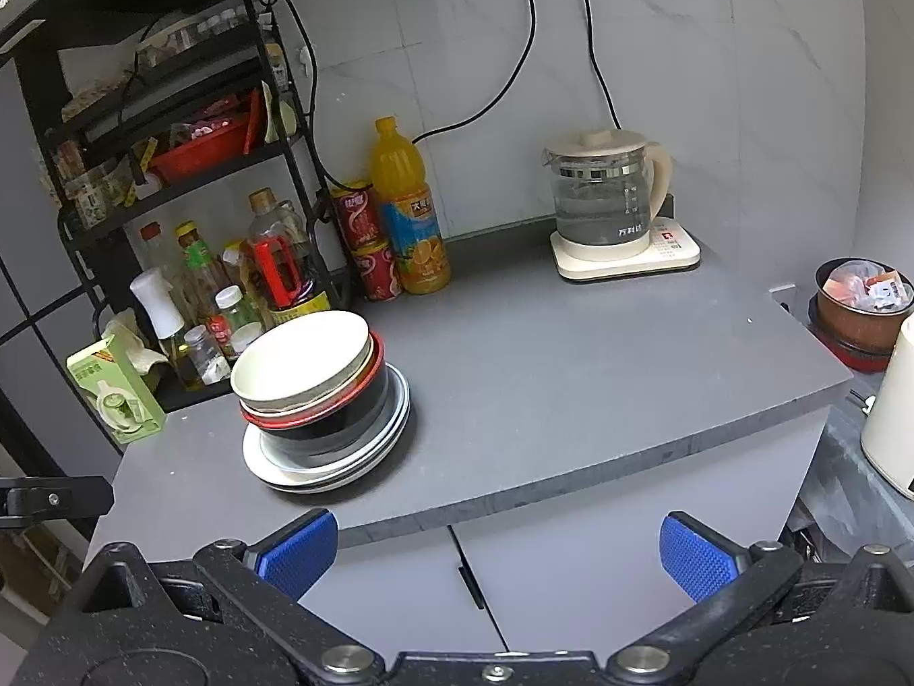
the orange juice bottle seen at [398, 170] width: 7.4 cm
